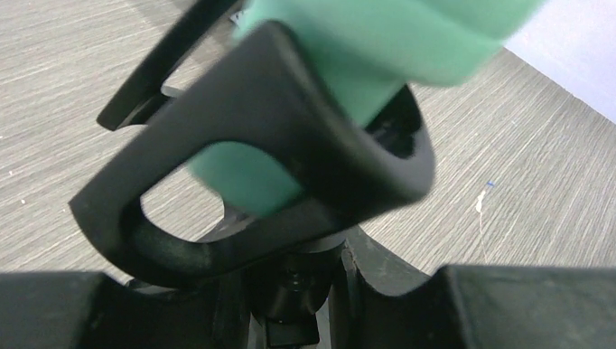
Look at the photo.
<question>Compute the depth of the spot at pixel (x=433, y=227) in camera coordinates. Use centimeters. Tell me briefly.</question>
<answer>Seen from the camera, the spot at pixel (x=433, y=227) lies at a depth of 33.8 cm.</answer>
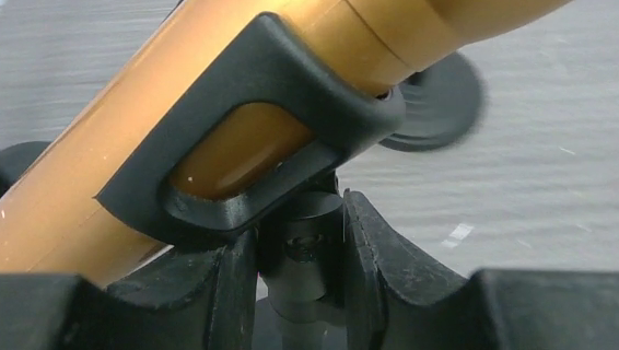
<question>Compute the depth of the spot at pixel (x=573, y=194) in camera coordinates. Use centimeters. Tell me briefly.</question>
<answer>Seen from the camera, the spot at pixel (x=573, y=194) lies at a depth of 32.5 cm.</answer>
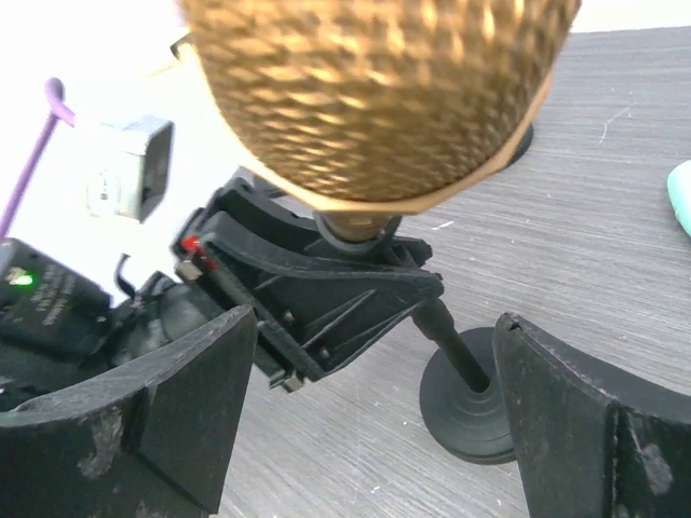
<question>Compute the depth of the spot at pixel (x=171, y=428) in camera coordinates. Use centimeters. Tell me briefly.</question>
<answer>Seen from the camera, the spot at pixel (x=171, y=428) lies at a depth of 9.6 cm.</answer>
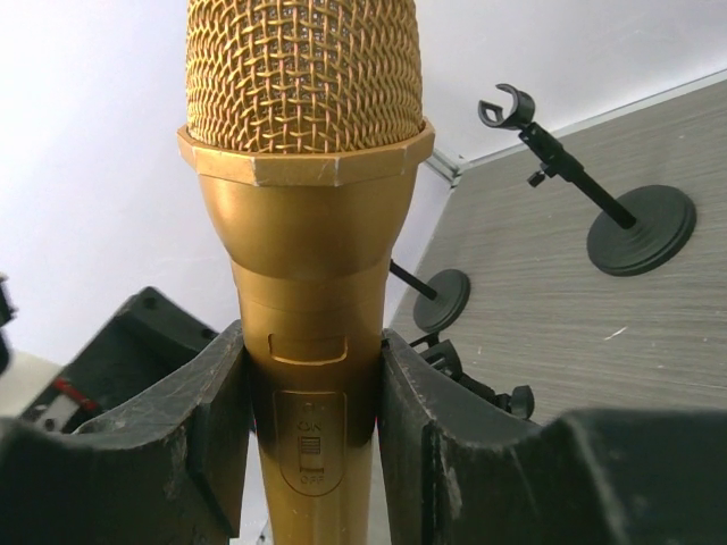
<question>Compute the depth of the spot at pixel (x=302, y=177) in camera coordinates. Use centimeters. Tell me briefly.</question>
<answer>Seen from the camera, the spot at pixel (x=302, y=177) lies at a depth of 7.9 cm.</answer>
